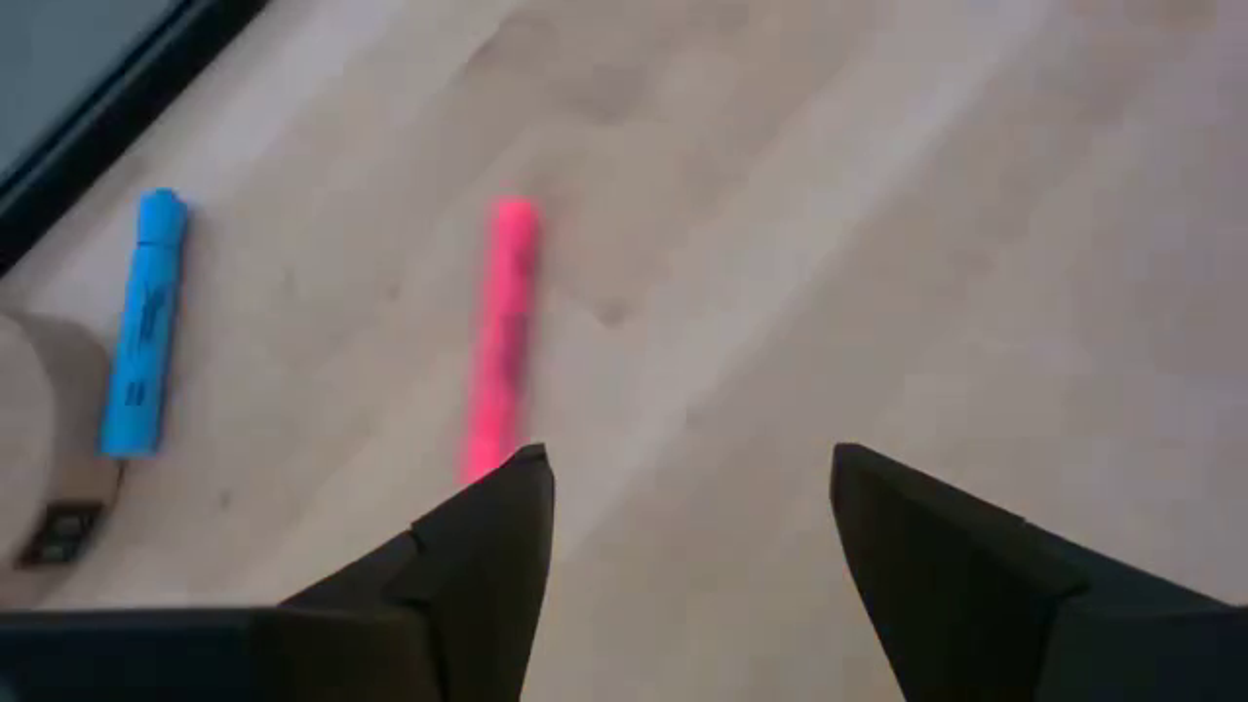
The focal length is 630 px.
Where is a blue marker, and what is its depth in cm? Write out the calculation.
Pixel: (143, 320)
Edge pixels: (128, 456), (164, 187)
Apparent span = √((164 - 128)² + (456 - 187)²) = 271 px
Actual span ≈ 12.6 cm
Depth = focal length · actual span / apparent span = 630 · 12.6 / 271 = 29.3 cm
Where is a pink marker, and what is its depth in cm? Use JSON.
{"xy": [496, 342], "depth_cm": 26.5}
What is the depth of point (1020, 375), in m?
0.234
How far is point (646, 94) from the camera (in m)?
0.283
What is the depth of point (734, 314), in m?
0.255
